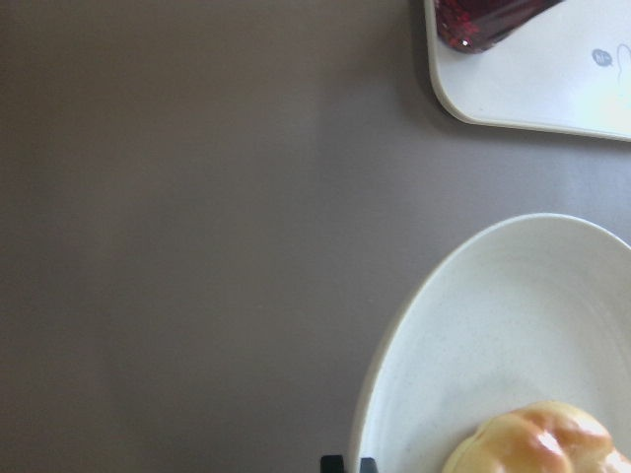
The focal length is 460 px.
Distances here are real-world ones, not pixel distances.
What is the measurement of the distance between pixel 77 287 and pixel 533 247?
210 millimetres

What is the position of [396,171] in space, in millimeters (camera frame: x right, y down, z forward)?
(54, -45, 304)

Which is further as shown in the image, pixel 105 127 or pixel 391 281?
pixel 391 281

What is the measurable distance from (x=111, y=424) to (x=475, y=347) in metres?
0.172

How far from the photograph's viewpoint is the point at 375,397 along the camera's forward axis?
159 mm

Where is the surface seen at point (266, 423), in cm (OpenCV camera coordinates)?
(-2.7, 10.0, 24.9)

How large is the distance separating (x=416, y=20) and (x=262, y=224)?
190 mm

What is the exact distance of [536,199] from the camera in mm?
355

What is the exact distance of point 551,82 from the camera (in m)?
0.373

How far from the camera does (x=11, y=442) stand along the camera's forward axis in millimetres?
201

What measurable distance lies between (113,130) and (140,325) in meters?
0.100

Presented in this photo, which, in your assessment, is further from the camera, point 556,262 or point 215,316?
point 215,316

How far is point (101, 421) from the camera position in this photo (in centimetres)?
21.7

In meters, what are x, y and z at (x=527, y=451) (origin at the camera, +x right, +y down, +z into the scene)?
(0.079, 0.079, 0.170)

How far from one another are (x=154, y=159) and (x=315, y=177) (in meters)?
0.092

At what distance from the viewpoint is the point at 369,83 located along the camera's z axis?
303mm

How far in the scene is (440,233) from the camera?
31.2 centimetres

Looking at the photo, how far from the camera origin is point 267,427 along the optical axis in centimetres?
24.9

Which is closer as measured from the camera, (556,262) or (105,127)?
(556,262)

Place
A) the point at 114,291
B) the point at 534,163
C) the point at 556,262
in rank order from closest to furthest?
the point at 556,262
the point at 114,291
the point at 534,163

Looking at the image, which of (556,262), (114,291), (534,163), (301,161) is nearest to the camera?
(556,262)

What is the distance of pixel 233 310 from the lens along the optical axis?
0.248 m

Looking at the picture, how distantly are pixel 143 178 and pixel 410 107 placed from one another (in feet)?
0.598
